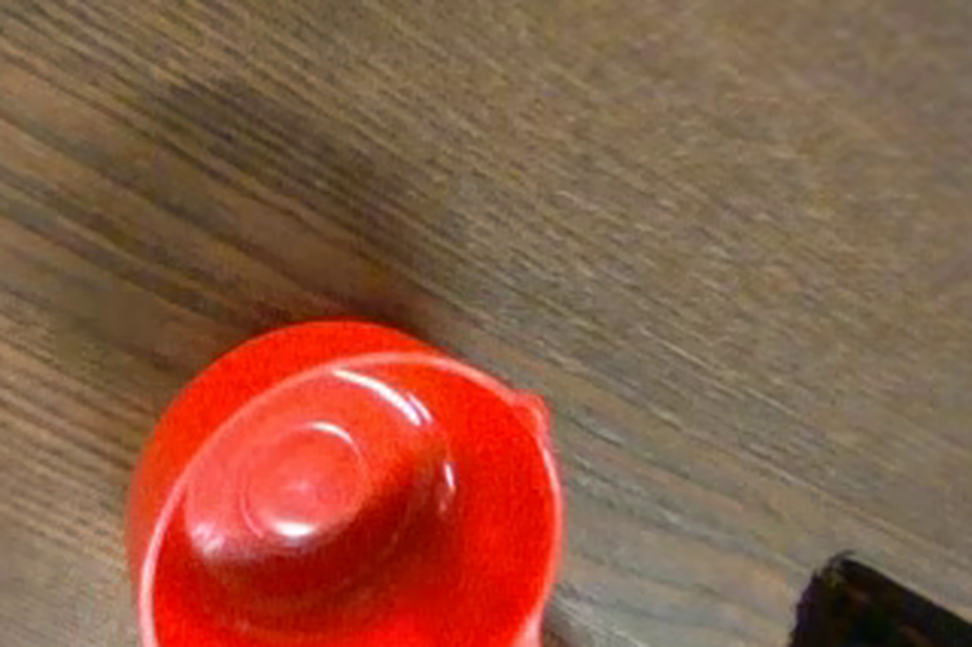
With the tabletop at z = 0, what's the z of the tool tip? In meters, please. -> about 0.060 m
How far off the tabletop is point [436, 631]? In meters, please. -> about 0.018 m
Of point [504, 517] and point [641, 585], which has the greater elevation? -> point [504, 517]
